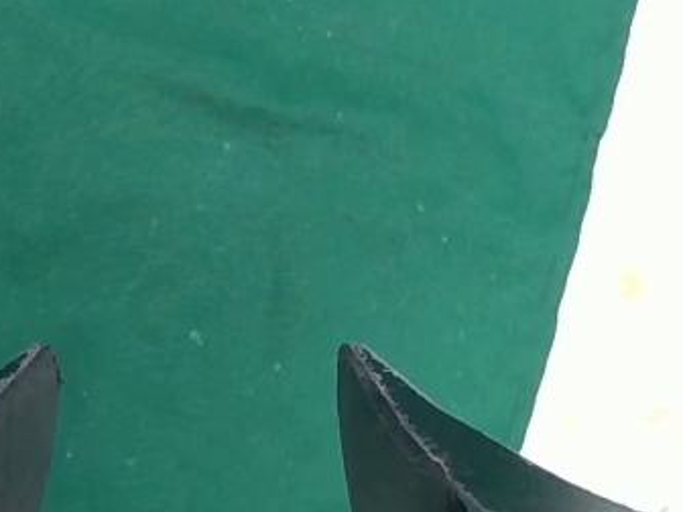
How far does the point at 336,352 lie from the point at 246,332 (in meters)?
0.037

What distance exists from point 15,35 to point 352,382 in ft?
0.480

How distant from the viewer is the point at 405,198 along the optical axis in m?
0.291

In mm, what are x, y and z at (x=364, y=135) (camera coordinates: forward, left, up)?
(278, -7, 42)

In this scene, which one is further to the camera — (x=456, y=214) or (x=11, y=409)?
(x=456, y=214)

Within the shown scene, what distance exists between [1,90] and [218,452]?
137 mm

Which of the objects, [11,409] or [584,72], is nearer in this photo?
[11,409]

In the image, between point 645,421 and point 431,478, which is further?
point 645,421

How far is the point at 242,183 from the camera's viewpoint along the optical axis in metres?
0.256

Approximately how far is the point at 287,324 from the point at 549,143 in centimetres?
13.2

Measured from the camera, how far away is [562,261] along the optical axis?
1.110 ft

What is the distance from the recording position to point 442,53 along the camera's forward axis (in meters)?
0.290

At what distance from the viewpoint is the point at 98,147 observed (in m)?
0.228

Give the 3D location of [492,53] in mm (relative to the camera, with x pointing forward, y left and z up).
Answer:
(302, -56, 76)

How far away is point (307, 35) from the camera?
26.0 centimetres

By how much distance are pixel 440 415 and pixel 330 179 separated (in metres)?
0.170

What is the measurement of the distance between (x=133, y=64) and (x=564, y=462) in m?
0.256

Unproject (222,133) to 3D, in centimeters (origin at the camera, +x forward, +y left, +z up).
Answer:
(24.9, 3.8, 3.9)

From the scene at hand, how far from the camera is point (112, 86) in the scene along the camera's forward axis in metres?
0.228

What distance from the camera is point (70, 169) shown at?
0.225m

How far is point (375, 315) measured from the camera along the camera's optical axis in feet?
0.962

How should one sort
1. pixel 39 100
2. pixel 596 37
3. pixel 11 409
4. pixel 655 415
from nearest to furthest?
pixel 11 409 < pixel 39 100 < pixel 596 37 < pixel 655 415

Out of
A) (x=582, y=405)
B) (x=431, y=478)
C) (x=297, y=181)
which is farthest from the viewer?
(x=582, y=405)
